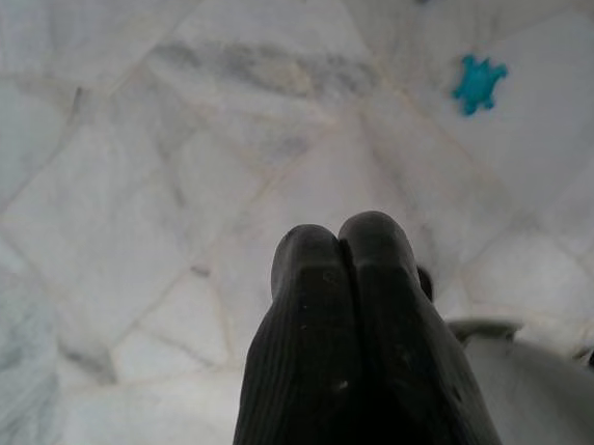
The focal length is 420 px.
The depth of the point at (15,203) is 73.0cm.
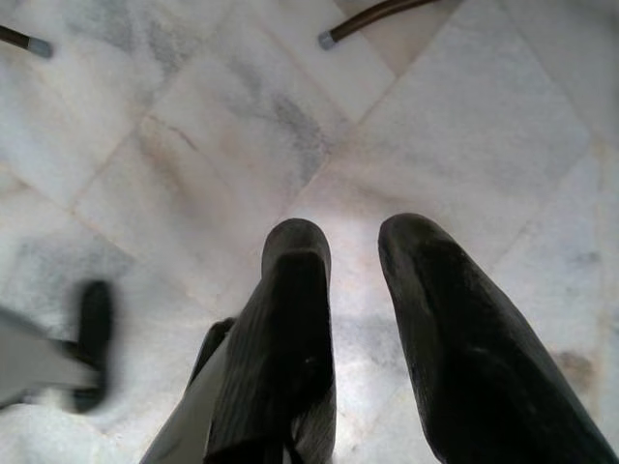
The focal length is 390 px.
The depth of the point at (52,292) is 62.4cm.
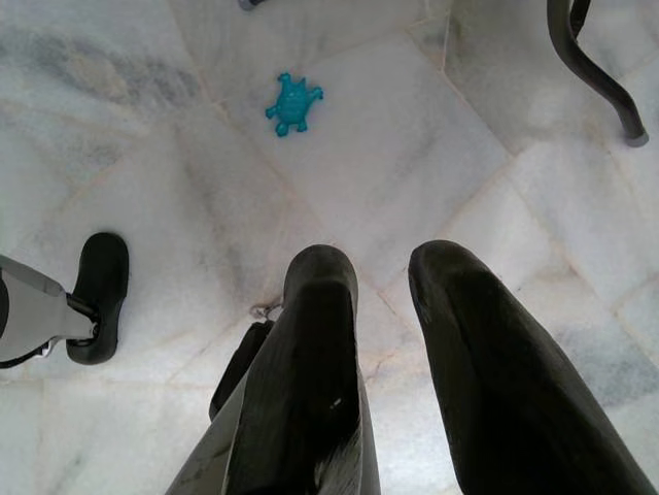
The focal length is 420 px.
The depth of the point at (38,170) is 61.7cm.
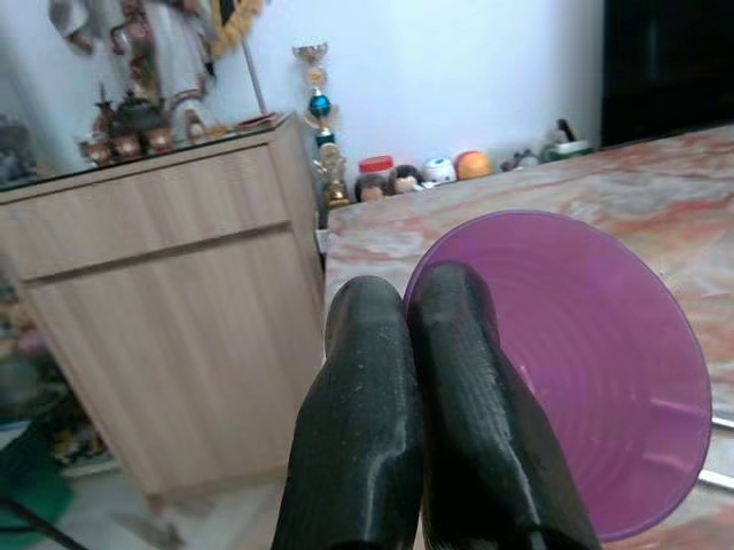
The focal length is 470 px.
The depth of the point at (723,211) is 53.1cm.
